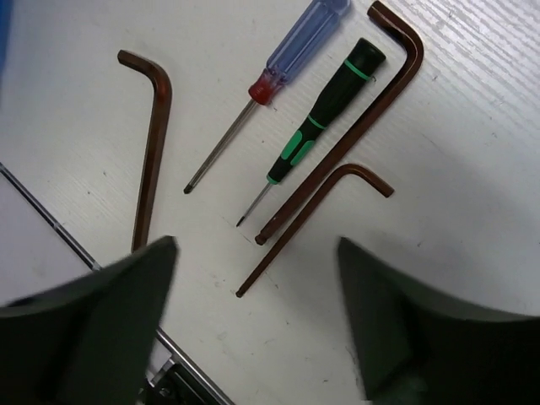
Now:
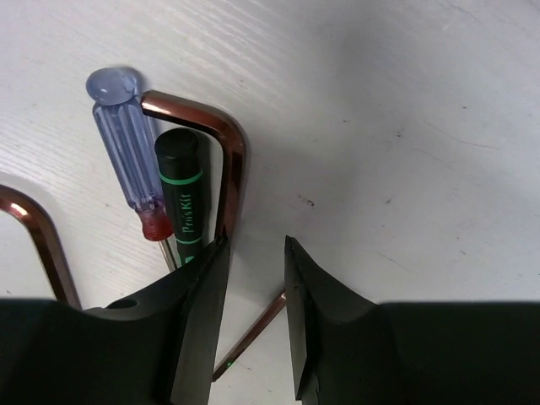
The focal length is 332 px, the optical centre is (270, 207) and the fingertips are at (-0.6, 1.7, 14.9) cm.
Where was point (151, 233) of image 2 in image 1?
[256, 91]
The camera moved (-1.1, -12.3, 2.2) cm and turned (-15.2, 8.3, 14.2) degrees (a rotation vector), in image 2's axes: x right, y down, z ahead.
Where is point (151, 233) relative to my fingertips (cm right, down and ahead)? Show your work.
Same point in image 1: (256, 91)
Lens distortion: small
Corrected for the turn = (256, 91) rotated by (15.2, -8.3, -14.2) degrees = (156, -9)
Disparity in y = -9 - 233 = -242 px
Pixels from centre = -9 - 207 = -216 px
Depth = (focal length * move down - pixels from centre * move ahead) / disparity = (332 * (-12.3) - (-216) * 2.2) / (-242) = (-4083.6 - (-475.2)) / (-242) = -3608.4 / (-242) = 14.9 cm
Right of the camera = (x - centre x) * depth / focal length = (151 - 270) * 14.9 / 332 = -5.3 cm
Down from the camera = (y - centre y) * depth / focal length = (233 - 207) * 14.9 / 332 = 1.2 cm
Offset = (right, down, depth) - fingertips = (-5.3, 1.2, 14.9) - (-0.6, 1.7, 14.9) = (-4.7, -0.5, 0.0) cm
If I closed now, would that point be between the fingertips? maybe
